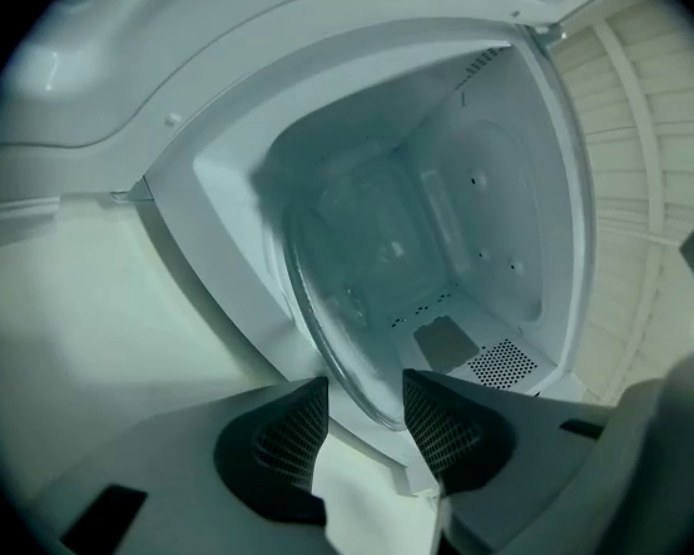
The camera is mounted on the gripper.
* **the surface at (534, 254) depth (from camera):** 135 mm
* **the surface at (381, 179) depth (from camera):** 277 mm
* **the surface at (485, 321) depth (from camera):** 227 mm
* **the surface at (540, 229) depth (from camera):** 114 mm
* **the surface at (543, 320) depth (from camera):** 142 mm
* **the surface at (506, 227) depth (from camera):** 160 mm
